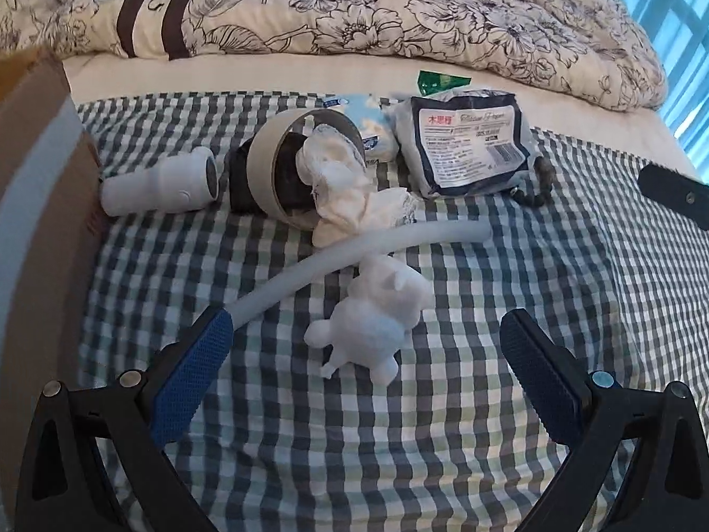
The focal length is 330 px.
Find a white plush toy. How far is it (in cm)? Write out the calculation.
Location: (373, 321)
Opposite edges: (346, 362), (399, 260)
Span in pixels = √((399 - 346)² + (362 - 260)²) = 115 px
Physical span ≈ 6.3 cm
Distance = focal length · physical span / span in pixels = 330 · 6.3 / 115 = 18.1 cm
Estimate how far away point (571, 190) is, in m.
0.29
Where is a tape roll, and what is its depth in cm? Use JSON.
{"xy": [261, 159], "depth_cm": 18.4}
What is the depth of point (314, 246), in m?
0.22
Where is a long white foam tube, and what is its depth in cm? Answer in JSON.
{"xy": [347, 252], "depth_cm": 19.9}
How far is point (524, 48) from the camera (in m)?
0.37
